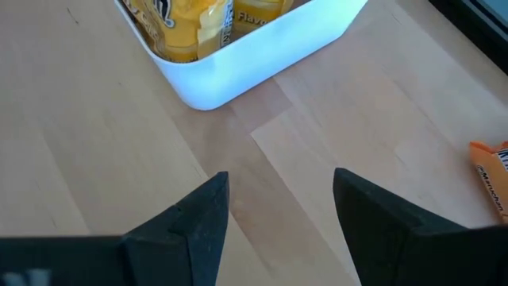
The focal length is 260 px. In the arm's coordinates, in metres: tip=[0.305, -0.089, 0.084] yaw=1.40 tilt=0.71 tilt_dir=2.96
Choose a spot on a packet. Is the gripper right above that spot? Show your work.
Packet: at (489, 157)
Spot straight below the gripper: (267, 210)
Offset right in the picture ~ 0.172 m
Offset up in the picture ~ 0.039 m
Picture right, in the arm's axes = (cos(yaw), sin(yaw)) = (cos(1.40), sin(1.40)) = (0.170, 0.985)
Picture up, in the arm's axes = (-sin(yaw), cos(yaw)) = (-0.985, 0.170)
Move = offset right * picture right + offset up * picture up = 0.172 * (0.170, 0.985) + 0.039 * (-0.985, 0.170) = (-0.009, 0.176) m
Target = tip + move = (0.305, -0.089) + (-0.009, 0.176) = (0.296, 0.087) m
Length of the move = sqrt((-0.009)**2 + 0.176**2) = 0.176 m
Lined up (within 0.02 m)? 0.176 >= 0.02, so no
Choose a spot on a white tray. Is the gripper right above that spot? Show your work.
White tray: at (209, 80)
Spot straight below the gripper: (267, 210)
Offset right in the picture ~ -0.039 m
Offset up in the picture ~ 0.075 m
Picture right, in the arm's axes = (cos(yaw), sin(yaw)) = (cos(1.40), sin(1.40)) = (0.170, 0.985)
Picture up, in the arm's axes = (-sin(yaw), cos(yaw)) = (-0.985, 0.170)
Move = offset right * picture right + offset up * picture up = -0.039 * (0.170, 0.985) + 0.075 * (-0.985, 0.170) = (-0.081, -0.026) m
Target = tip + move = (0.305, -0.089) + (-0.081, -0.026) = (0.224, -0.115) m
Length of the move = sqrt((-0.081)**2 + (-0.026)**2) = 0.085 m
Lined up (within 0.02 m)? 0.085 >= 0.02, so no
